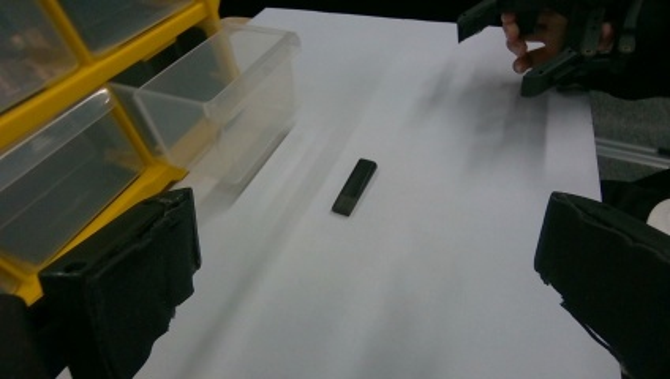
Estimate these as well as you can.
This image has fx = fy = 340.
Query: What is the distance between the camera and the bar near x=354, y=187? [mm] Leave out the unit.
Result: 295
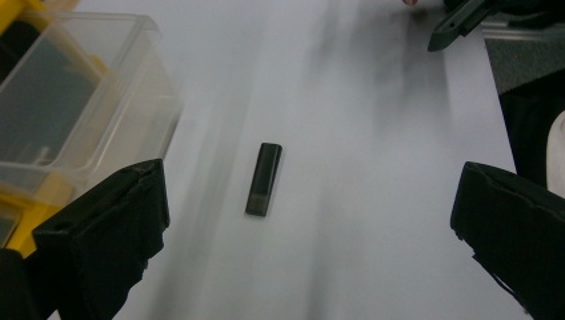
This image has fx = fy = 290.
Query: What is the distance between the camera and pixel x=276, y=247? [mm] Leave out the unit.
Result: 212
